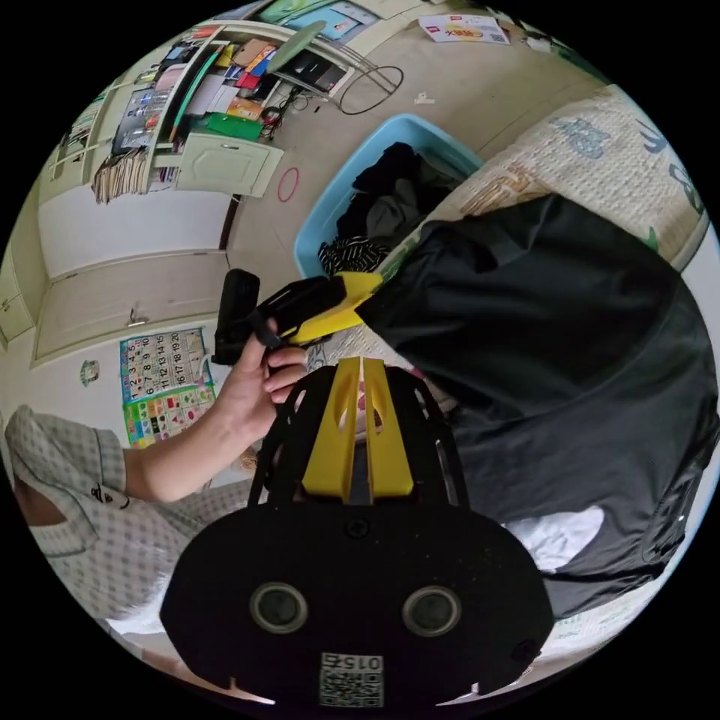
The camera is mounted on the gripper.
**how much farther is the spot at (511, 487) compared to the spot at (314, 448)
In cm, please. Format: JSON**
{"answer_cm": 18.2}

**Give me the depth of the spot at (184, 383). In cm, please. Format: JSON**
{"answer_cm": 148.6}

**Tell me which of the spot at (267, 270) and the spot at (202, 257) is more distant from the lens. Format: JSON**
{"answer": "spot at (202, 257)"}

**From where this photo was taken, how far away is the spot at (316, 462) in cm? Format: JSON**
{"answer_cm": 6.7}

**what depth is the spot at (314, 480) at
In cm, please. Format: JSON**
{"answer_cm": 6.2}

**I want to know how far the spot at (316, 462) is from the spot at (202, 257). In cm, please. Format: JSON**
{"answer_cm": 336.6}

